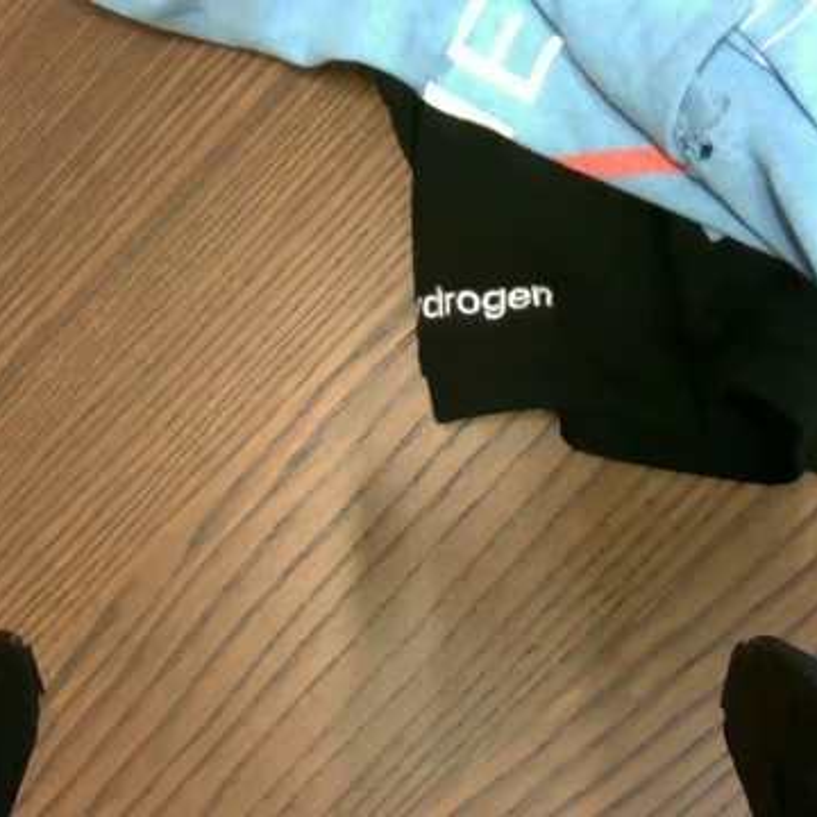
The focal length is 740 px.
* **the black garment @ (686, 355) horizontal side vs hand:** Right.
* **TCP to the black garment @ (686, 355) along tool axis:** 126 mm.
